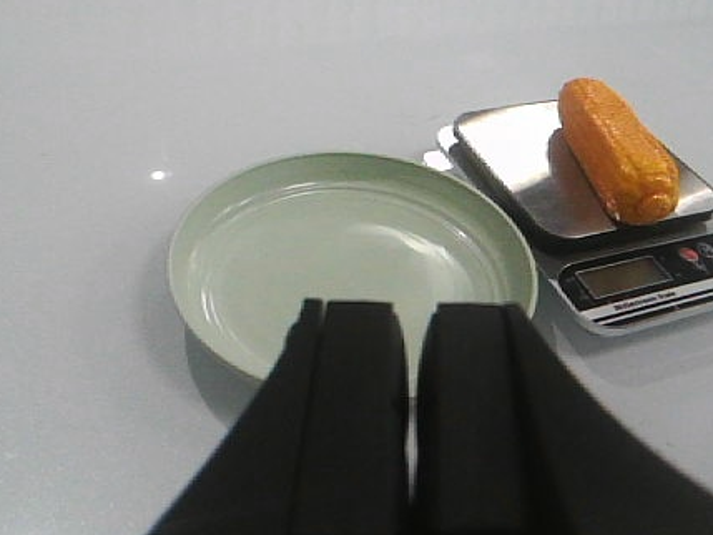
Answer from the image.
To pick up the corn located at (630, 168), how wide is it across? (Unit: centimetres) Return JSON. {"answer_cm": 4.5}
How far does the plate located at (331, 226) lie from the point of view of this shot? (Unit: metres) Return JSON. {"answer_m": 0.490}
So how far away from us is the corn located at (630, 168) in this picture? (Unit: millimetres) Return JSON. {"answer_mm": 463}
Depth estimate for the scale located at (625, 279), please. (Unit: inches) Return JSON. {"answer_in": 18.1}
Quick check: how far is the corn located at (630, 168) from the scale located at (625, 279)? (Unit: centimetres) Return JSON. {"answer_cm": 6.3}
